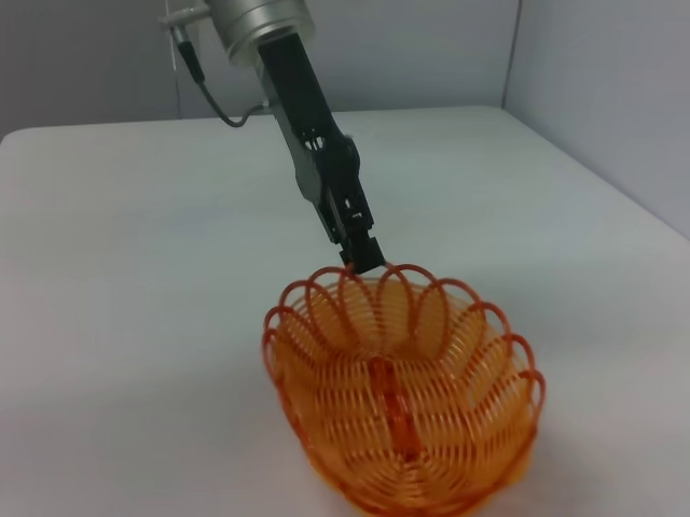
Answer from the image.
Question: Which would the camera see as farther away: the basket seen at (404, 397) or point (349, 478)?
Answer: The basket seen at (404, 397)

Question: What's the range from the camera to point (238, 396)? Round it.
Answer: About 0.38 m

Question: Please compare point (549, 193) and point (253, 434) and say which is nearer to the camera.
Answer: Point (253, 434)

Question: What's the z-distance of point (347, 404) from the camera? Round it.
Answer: About 0.37 m

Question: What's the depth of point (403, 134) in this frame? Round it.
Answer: About 0.76 m

